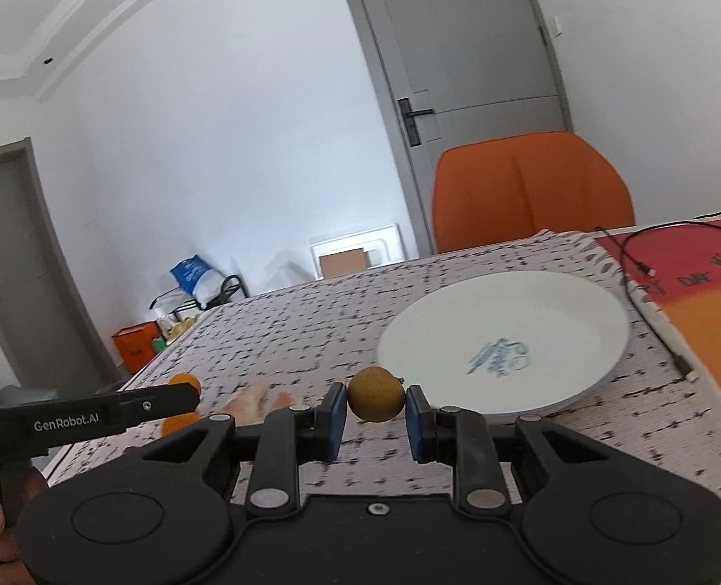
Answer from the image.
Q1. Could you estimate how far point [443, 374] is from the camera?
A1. Estimated at 0.292 m.

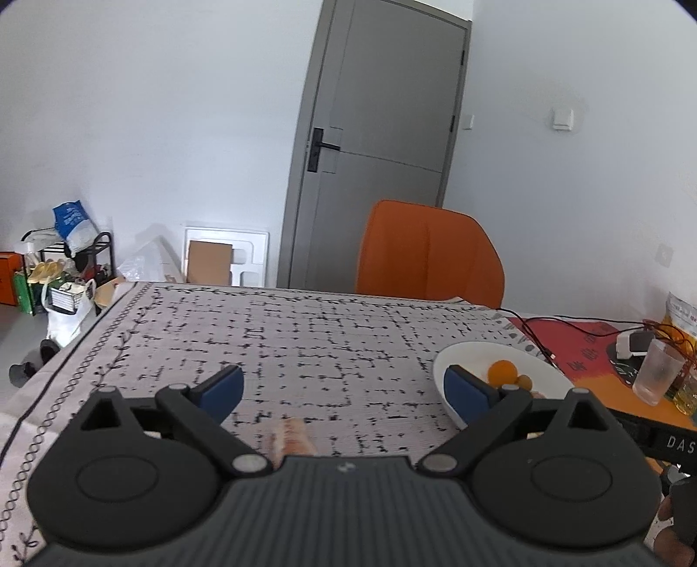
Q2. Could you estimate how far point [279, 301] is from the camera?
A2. Estimated at 0.506 m.

